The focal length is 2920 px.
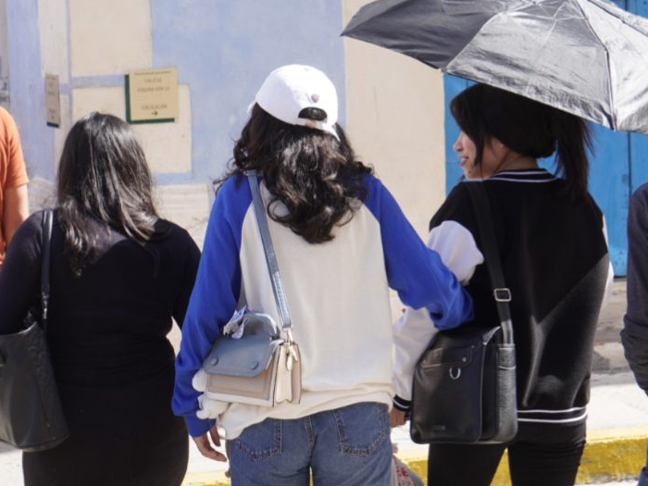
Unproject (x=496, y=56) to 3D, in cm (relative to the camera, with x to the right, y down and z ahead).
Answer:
(44, -47, 744)

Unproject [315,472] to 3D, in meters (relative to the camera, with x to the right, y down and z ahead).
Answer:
(-0.02, 0.54, 6.87)

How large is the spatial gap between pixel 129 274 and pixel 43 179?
6.35 metres

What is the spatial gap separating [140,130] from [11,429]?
5786 millimetres

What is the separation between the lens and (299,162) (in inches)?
267

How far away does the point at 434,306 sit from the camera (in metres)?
7.13

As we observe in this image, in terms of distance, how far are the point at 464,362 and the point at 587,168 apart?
2.50 ft

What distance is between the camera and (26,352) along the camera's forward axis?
7.19 metres

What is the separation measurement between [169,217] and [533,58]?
18.7 feet

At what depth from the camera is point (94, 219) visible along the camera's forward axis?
290 inches

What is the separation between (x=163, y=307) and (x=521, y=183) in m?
0.99

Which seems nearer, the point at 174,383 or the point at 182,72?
the point at 174,383

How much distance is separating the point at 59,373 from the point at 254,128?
2.88ft

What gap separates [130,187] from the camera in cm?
754

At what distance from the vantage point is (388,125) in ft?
45.0

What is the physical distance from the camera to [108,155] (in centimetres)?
746

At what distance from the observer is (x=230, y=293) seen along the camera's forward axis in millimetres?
6808

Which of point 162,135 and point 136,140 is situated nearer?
point 136,140

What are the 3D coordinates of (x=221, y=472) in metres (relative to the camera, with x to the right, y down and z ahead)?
(-0.40, 0.89, 11.28)

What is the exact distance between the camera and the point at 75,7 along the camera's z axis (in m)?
12.7

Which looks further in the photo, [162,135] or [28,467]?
[162,135]
